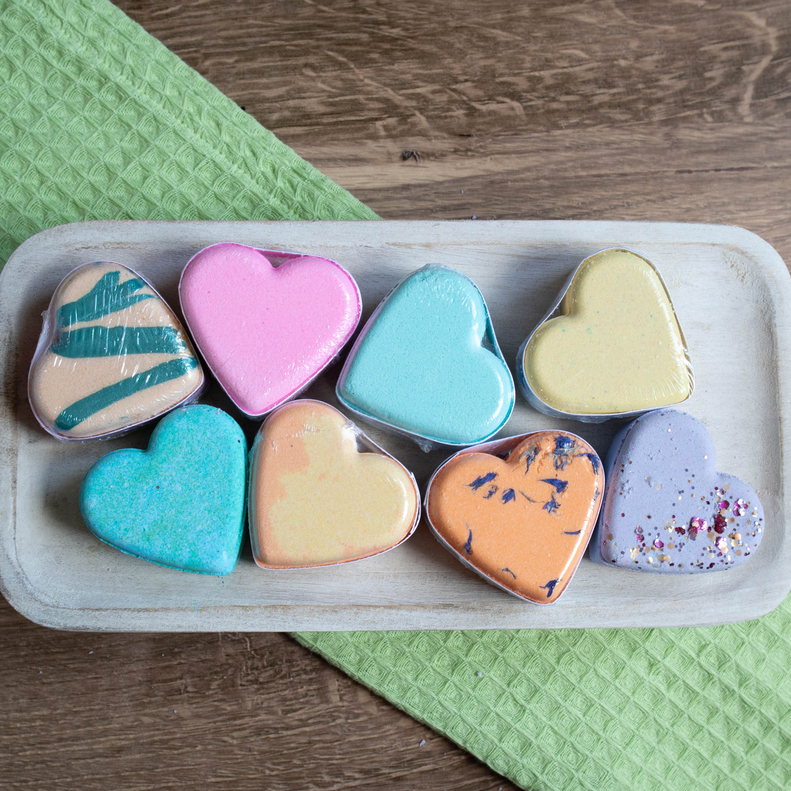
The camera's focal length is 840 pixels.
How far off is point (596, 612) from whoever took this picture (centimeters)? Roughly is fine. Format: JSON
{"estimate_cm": 33}
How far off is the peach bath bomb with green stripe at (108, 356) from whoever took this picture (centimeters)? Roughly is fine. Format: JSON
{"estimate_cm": 31}
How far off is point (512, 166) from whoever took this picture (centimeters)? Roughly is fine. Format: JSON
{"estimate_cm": 38}
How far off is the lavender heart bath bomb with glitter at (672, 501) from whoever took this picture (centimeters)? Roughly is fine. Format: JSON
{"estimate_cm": 32}
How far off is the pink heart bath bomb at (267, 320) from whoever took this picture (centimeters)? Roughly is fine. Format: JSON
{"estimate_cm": 31}
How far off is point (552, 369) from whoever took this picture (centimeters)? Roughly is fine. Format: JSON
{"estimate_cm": 32}
